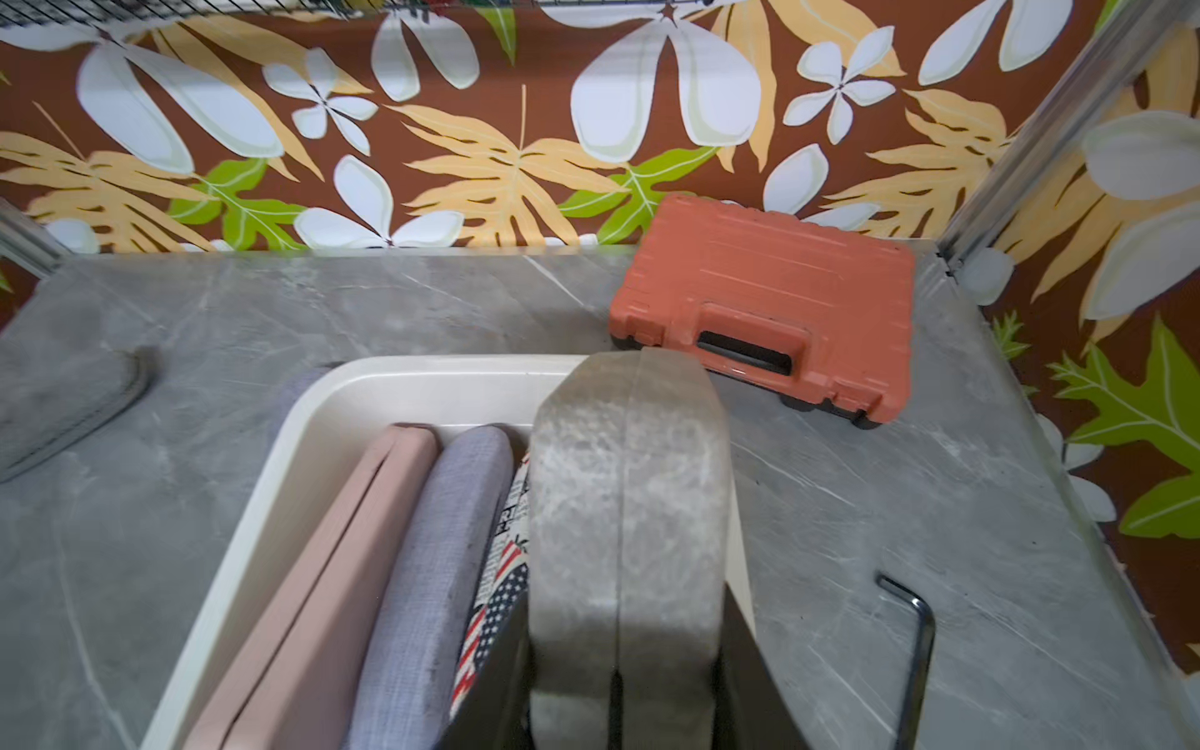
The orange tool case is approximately 10.2 inches in width.
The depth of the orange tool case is 15.7 inches.
